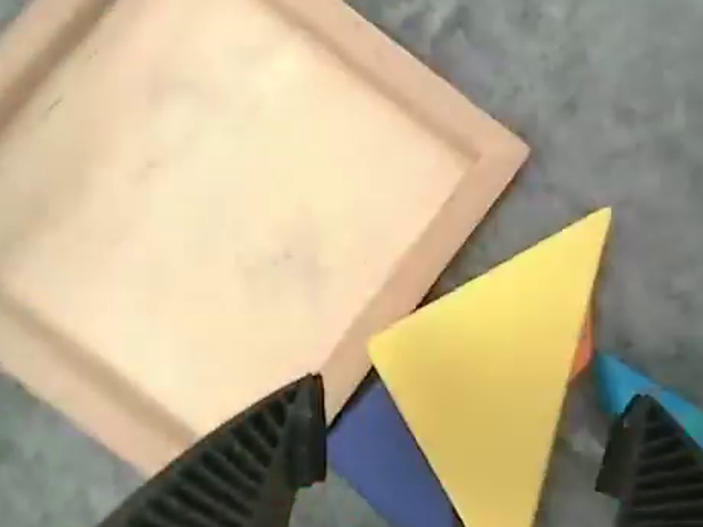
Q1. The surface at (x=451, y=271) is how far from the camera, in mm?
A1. 181 mm

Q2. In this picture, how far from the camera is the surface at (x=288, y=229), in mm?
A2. 179 mm

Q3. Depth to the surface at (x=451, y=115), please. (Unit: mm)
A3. 178 mm

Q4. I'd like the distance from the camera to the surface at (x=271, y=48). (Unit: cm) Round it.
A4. 19 cm

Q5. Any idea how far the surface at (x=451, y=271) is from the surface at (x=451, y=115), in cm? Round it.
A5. 4 cm

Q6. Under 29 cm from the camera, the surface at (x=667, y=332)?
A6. Yes

